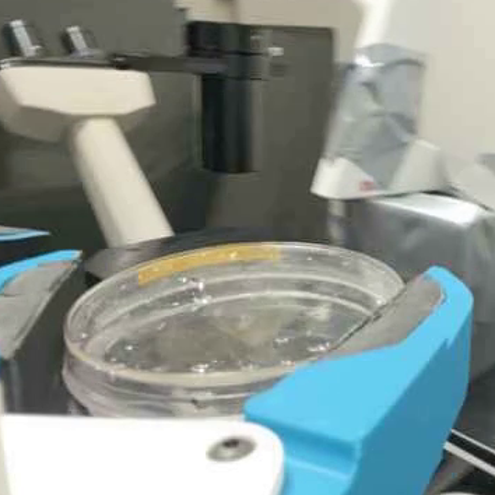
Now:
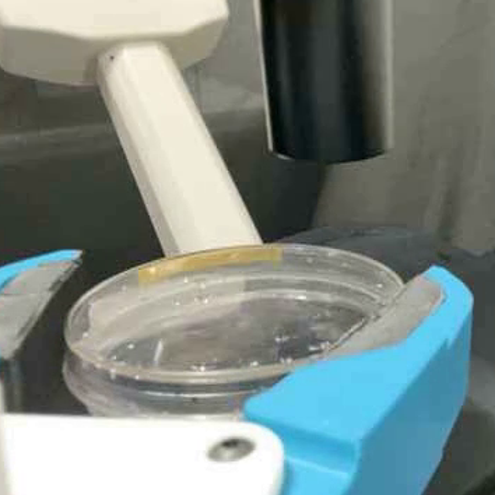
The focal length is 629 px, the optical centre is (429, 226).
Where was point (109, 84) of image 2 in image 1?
[77, 142]
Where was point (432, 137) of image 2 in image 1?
[288, 199]
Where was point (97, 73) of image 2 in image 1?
[67, 135]
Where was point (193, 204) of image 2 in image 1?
[135, 211]
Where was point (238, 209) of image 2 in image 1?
[161, 216]
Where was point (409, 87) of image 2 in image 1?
[269, 159]
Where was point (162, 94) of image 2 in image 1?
[115, 148]
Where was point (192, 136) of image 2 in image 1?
[133, 173]
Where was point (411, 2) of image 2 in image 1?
[271, 97]
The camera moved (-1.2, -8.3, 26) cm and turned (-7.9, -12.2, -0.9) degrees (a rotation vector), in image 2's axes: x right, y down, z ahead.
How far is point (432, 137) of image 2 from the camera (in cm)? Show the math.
Match in image 1: (288, 199)
Lens distortion: small
Without the rotation = (288, 199) rotated by (7.9, 12.2, 0.9) degrees = (424, 111)
Shift in y = 111 - 137 = -26 px
Pixels from centre = 111 - 226 = -115 px
Depth = (focal length * move down - pixels from centre * move ahead) / shift = (629 * (-8.3) - (-115) * 26) / (-26) = (-5220.7 - (-2990)) / (-26) = -2230.7 / (-26) = 85.8 cm
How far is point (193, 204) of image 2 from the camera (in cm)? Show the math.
Match in image 1: (135, 211)
Lens distortion: small
Without the rotation = (135, 211) rotated by (7.9, 12.2, 0.9) degrees = (284, 124)
Shift in x = 284 - 193 = 91 px
Pixels from centre = 284 - 429 = -145 px
Depth = (focal length * move right - pixels from centre * move ahead) / shift = (629 * (-1.2) - (-145) * 26) / 91 = (-754.8 - (-3770)) / 91 = 3015.2 / 91 = 33.1 cm
